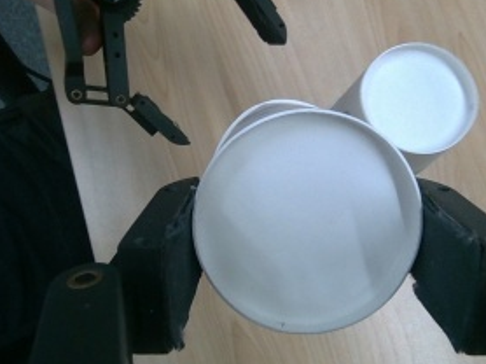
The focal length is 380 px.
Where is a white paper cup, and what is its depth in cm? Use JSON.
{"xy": [411, 95], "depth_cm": 16.7}
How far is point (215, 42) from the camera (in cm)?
36.4
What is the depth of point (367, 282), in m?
0.090
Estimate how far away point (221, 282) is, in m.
0.089
